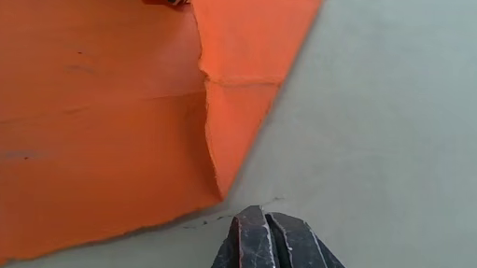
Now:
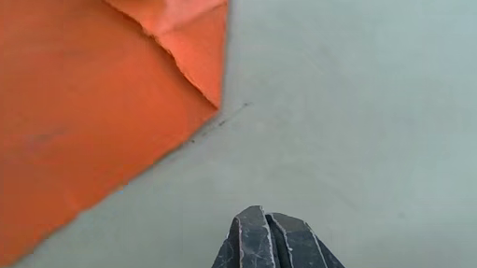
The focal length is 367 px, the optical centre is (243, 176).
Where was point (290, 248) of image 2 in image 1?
on the gripper
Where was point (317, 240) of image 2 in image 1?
on the gripper
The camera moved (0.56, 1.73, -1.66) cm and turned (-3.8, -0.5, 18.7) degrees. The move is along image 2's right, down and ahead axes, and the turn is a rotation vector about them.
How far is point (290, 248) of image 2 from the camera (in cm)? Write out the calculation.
In image 1: it moves with the camera, so can't triangulate
Estimated depth ≈ 7.2 cm
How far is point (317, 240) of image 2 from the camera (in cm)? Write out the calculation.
In image 1: it moves with the camera, so can't triangulate
Estimated depth ≈ 7.6 cm
